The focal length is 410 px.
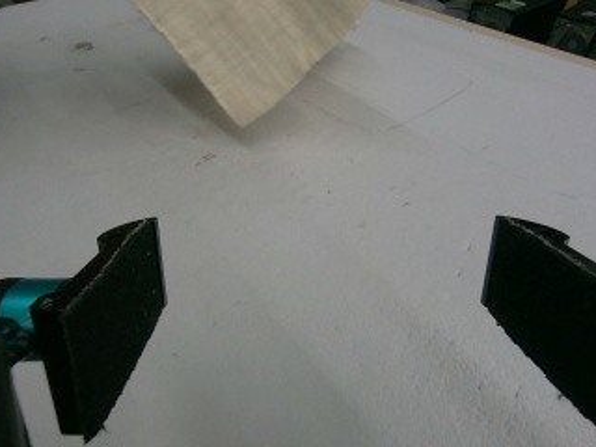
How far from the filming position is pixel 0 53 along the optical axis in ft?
1.225

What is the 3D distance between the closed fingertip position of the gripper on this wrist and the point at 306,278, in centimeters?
8.4

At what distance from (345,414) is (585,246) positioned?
0.158 metres

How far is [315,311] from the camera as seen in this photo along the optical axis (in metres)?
0.181

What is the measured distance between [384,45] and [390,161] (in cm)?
19.5

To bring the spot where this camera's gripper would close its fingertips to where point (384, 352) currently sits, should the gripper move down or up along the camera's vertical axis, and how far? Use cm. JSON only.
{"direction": "down", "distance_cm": 4.7}

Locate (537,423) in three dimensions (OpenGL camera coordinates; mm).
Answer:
(87, -73, -150)

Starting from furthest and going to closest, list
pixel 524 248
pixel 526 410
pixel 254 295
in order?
pixel 254 295, pixel 526 410, pixel 524 248

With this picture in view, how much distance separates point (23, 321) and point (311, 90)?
0.979 ft

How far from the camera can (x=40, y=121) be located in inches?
11.36

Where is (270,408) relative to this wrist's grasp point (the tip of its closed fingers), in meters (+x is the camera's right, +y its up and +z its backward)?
(-0.014, -0.063, -0.038)

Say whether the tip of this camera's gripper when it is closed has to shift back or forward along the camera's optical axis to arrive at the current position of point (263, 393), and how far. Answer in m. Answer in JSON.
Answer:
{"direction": "forward", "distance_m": 0.042}

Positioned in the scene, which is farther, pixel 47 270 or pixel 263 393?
pixel 47 270

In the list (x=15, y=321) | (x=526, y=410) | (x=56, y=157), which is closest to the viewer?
(x=15, y=321)

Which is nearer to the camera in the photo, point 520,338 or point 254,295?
point 520,338

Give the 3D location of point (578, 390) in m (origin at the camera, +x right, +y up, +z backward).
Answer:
(0.051, -0.031, -0.076)

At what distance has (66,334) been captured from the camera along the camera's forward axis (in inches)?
2.41

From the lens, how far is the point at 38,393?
15.1 cm

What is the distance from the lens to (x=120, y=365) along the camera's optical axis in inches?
3.03

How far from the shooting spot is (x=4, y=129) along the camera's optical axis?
281 mm

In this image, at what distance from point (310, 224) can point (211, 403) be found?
104 mm

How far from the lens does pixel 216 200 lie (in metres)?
0.233

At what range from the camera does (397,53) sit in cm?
39.0

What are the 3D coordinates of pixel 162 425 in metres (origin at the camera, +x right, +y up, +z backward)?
(-0.049, -0.074, -0.145)

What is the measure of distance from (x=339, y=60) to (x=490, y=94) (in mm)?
132

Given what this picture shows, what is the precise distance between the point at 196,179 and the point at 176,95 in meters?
0.112

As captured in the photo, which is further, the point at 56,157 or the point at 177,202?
the point at 56,157
